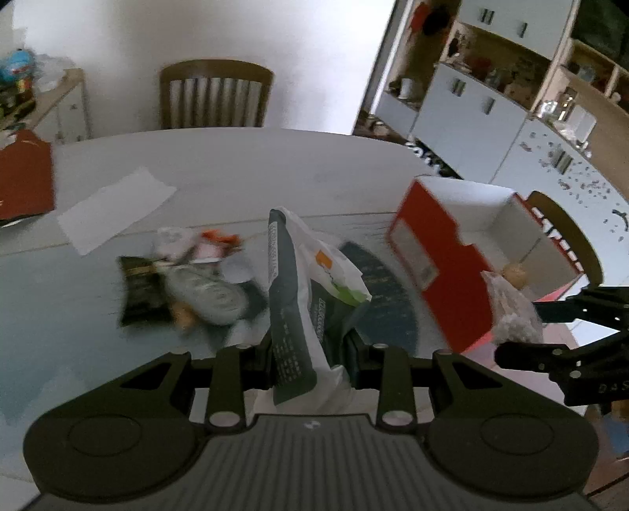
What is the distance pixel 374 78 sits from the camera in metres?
2.709

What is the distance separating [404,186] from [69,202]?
0.604m

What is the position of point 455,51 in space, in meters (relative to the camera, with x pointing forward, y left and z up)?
(1.899, -1.276, 1.886)

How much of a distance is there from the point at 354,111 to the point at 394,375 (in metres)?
1.515

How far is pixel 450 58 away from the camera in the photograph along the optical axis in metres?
1.954

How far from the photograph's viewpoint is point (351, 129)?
1437 mm

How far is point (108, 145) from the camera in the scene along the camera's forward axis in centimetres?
44.1

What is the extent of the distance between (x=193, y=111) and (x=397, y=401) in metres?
1.294

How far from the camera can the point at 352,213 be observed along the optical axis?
45.1 cm

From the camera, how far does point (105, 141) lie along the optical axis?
44.7cm

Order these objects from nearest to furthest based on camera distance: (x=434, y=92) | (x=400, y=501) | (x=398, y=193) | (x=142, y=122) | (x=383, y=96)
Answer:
(x=400, y=501) → (x=398, y=193) → (x=142, y=122) → (x=434, y=92) → (x=383, y=96)

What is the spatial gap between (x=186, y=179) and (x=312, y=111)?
106.2cm

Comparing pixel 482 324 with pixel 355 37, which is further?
pixel 355 37

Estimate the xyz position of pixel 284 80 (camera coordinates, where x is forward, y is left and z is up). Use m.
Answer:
(1.109, 0.121, 0.796)

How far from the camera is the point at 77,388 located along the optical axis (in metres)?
0.189

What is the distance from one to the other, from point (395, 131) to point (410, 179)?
2.530 m

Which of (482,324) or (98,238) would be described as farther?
(98,238)

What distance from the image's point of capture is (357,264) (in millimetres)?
380

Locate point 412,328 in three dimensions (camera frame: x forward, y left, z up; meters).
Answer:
(0.330, -0.119, -0.078)

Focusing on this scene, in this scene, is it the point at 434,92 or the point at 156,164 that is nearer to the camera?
the point at 156,164

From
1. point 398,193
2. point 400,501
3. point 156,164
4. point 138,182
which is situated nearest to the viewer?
point 400,501

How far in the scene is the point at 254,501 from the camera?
0.119 ft

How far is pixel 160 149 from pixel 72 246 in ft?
0.835
